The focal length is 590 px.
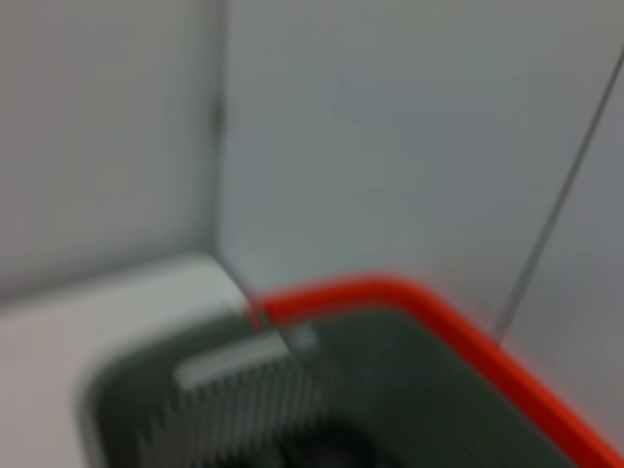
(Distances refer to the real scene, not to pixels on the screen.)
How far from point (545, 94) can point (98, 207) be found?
1.629ft

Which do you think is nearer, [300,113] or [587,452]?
[587,452]

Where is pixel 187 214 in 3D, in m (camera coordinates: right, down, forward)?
(-0.160, -0.028, 0.725)

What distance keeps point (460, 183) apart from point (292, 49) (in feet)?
0.73

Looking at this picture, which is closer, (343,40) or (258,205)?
(343,40)

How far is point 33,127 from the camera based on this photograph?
57.5 cm

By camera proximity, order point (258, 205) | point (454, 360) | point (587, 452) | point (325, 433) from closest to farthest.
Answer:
point (587, 452) < point (454, 360) < point (325, 433) < point (258, 205)

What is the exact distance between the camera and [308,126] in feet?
1.80

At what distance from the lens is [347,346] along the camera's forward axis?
1.561 ft

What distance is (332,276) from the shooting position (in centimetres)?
57.1

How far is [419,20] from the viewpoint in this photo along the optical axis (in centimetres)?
40.4

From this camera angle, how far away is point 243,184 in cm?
68.4

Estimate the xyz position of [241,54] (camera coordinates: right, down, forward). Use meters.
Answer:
(-0.079, -0.187, 0.608)

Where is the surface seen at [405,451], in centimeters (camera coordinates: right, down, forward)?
(7.6, 19.0, 52.3)

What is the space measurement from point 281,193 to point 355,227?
12.7 centimetres

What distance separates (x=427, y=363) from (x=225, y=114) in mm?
361

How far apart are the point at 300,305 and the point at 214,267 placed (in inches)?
13.83

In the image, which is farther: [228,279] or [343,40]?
[228,279]

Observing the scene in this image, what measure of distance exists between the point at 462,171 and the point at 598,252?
10.6cm

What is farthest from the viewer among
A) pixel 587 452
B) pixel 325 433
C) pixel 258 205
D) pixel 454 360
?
pixel 258 205

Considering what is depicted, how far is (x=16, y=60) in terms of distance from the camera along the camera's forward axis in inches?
20.97

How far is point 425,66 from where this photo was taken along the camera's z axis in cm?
41.0

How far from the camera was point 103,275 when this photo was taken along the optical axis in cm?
72.0
